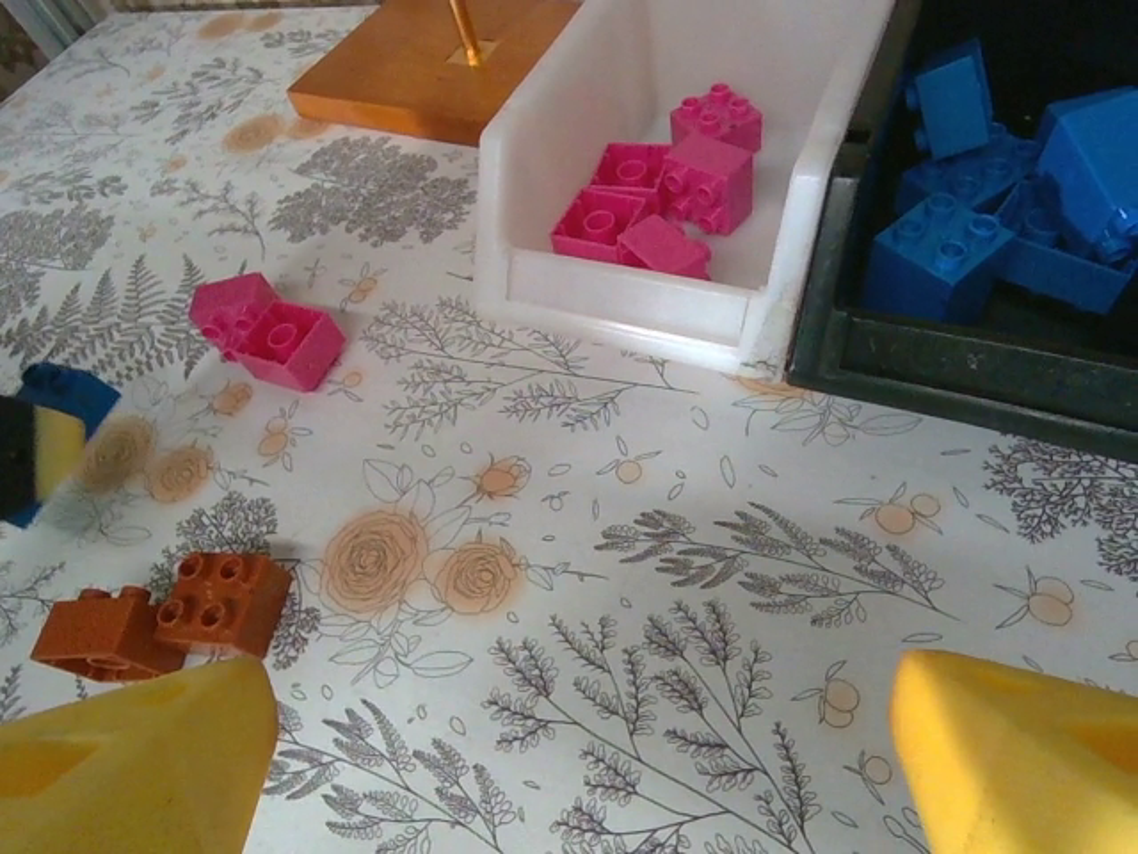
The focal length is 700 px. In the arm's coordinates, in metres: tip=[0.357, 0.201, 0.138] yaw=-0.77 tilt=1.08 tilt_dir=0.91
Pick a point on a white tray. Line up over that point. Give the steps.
White tray: pixel (623, 294)
Where the gripper would land: (667, 814)
Offset right in the picture ≈ 0.002 m
Offset up in the picture ≈ 0.157 m
Picture right, in the arm's axes = (cos(yaw), sin(yaw)) = (cos(-0.77), sin(-0.77)) = (0.718, -0.696)
Picture up, in the arm's axes = (-sin(yaw), cos(yaw)) = (0.696, 0.718)
Move = offset right × picture right + offset up × picture up = 0.002 × (0.718, -0.696) + 0.157 × (0.696, 0.718) = (0.111, 0.111) m
New position = tip + move = (0.357, 0.201) + (0.111, 0.111) = (0.468, 0.312) m
Length of the move = √(0.111² + 0.111²) = 0.157 m
Lined up before moving (within 0.02 m)? 0.157 ≥ 0.02, so no
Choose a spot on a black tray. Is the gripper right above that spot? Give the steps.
Black tray: pixel (943, 381)
Where the gripper would land: (667, 814)
Offset right in the picture ≈ 0.097 m
Offset up in the picture ≈ 0.108 m
Picture right, in the arm's axes = (cos(yaw), sin(yaw)) = (cos(-0.77), sin(-0.77)) = (0.718, -0.696)
Picture up, in the arm's axes = (-sin(yaw), cos(yaw)) = (0.696, 0.718)
Move = offset right × picture right + offset up × picture up = 0.097 × (0.718, -0.696) + 0.108 × (0.696, 0.718) = (0.145, 0.010) m
New position = tip + move = (0.357, 0.201) + (0.145, 0.010) = (0.502, 0.211) m
Length of the move = √(0.145² + 0.010²) = 0.145 m
Lined up (within 0.02 m)? 0.145 ≥ 0.02, so no
